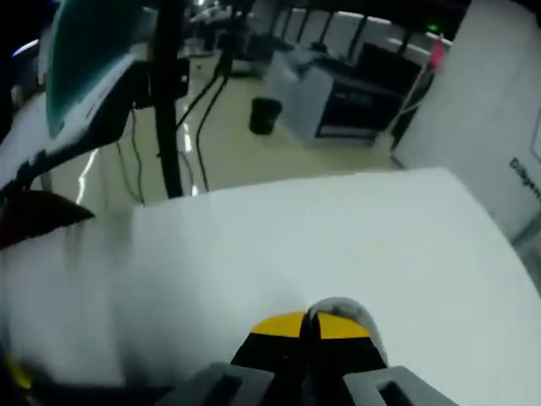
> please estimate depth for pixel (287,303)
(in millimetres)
It's roughly 184 mm from the lens.
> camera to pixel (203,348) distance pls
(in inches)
5.6 in, roughly.
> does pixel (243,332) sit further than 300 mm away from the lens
no
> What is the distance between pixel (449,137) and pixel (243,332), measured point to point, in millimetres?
I get 2571 mm.
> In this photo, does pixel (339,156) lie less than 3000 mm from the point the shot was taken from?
yes
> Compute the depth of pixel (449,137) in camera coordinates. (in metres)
1.646 m, roughly.
